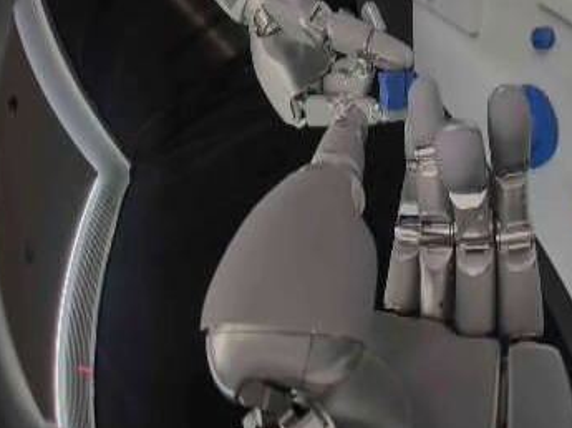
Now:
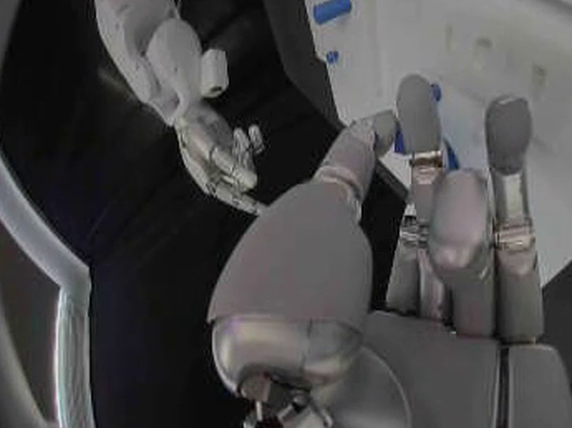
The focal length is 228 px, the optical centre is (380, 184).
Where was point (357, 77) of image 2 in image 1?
[452, 16]
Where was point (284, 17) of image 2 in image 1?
out of view
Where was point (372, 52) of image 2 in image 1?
out of view
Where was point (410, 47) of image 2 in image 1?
out of view
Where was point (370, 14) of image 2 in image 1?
out of view
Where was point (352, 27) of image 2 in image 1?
out of view
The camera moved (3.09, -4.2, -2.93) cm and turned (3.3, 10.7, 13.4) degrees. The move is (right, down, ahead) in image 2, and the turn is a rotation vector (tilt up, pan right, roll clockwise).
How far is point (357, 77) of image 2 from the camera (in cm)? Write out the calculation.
Same point in image 1: (452, 16)
Lens distortion: too large to triangulate
Estimated depth ≈ 27.1 cm
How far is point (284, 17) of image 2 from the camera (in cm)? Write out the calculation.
Same point in image 1: out of view, so can't triangulate
Estimated depth ≈ 43.4 cm
